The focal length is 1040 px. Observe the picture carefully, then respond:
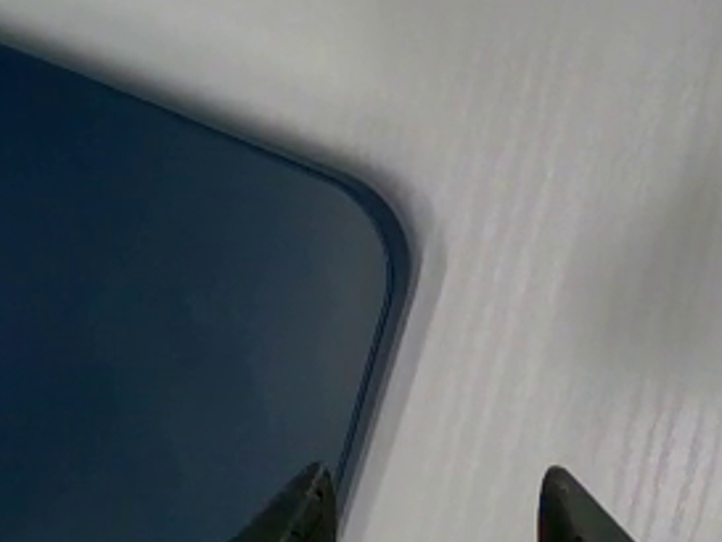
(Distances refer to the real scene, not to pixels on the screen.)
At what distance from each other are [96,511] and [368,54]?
15.2cm

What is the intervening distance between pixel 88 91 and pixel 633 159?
0.462 feet

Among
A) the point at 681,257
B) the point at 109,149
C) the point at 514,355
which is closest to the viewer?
the point at 681,257

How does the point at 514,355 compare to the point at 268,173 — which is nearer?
the point at 514,355

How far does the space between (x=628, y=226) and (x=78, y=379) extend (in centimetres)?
15.9

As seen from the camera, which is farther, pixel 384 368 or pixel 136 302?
pixel 136 302

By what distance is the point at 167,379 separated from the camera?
27.9 centimetres

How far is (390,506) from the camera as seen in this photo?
255 millimetres

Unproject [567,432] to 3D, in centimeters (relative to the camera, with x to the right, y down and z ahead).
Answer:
(4.7, 3.7, 23.1)

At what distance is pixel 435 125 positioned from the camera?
236mm

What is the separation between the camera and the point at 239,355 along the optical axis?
0.27m

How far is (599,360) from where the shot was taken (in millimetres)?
226

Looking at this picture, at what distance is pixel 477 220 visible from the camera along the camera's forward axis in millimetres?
234

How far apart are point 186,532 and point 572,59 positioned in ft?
0.53

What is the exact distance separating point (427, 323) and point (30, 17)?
0.433 feet

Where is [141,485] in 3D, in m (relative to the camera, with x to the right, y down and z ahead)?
(-0.060, 0.060, 0.289)

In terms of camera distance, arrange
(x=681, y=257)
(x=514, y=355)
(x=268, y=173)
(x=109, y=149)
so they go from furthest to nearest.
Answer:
(x=109, y=149) > (x=268, y=173) > (x=514, y=355) > (x=681, y=257)

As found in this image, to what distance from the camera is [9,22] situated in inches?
11.20

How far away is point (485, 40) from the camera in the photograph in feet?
0.75

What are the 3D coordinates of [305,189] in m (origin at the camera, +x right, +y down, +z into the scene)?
(-0.013, -0.019, 0.251)

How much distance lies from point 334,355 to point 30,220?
0.10m

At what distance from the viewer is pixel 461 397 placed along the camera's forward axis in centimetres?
24.2

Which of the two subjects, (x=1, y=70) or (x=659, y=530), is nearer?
(x=659, y=530)
